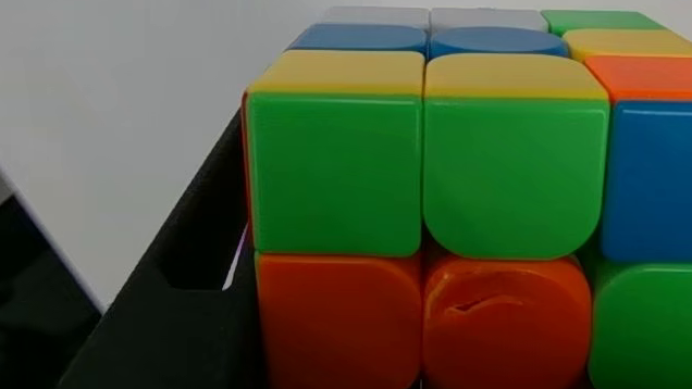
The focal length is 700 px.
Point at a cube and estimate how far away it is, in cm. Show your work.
Position in the image: (331, 197)
Edge pixels: (249, 151), (422, 154)
Size in pixels = √((422 - 249)² + (154 - 151)²) = 173 px
True size ≈ 1.9 cm
Depth = focal length · true size / size in pixels = 700 · 1.9 / 173 = 7.7 cm
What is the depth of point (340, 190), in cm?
8.0
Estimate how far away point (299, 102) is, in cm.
7.7
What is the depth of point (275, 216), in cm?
8.1
